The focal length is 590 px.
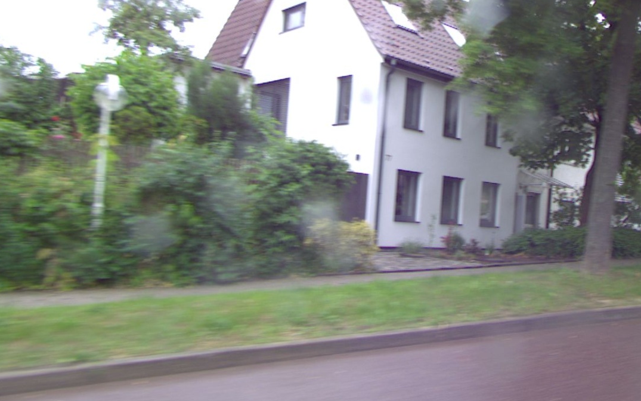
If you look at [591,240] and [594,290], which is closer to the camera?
[594,290]

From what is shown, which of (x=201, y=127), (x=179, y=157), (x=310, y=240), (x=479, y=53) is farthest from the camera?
(x=201, y=127)

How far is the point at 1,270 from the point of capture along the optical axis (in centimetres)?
871

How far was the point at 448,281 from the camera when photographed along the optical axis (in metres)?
7.05

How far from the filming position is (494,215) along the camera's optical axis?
19219mm

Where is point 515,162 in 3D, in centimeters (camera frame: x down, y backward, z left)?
(-129, -2006, -689)

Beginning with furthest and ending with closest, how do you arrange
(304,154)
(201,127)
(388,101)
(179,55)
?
(179,55) > (388,101) > (201,127) > (304,154)

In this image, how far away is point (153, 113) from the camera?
1426cm

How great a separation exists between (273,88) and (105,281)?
1215 centimetres

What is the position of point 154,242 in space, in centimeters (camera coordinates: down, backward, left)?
(62, -959, 257)

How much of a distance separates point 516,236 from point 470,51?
32.5 ft

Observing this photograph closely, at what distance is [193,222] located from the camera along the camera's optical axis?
31.3 feet

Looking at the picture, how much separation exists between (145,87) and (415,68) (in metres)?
7.27

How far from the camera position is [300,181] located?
10948 mm

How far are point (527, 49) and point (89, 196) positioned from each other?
724 cm

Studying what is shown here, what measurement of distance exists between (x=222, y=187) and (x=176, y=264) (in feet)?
4.59

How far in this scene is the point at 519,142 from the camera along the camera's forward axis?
17967 millimetres

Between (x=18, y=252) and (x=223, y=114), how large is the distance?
6213 mm

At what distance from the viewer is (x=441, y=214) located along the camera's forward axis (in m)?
17.8

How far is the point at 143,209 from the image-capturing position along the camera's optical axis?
9.82m

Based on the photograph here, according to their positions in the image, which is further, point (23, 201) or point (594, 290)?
point (23, 201)

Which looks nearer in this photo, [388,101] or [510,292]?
[510,292]

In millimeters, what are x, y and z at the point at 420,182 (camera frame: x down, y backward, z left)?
(-504, -16973, -2937)
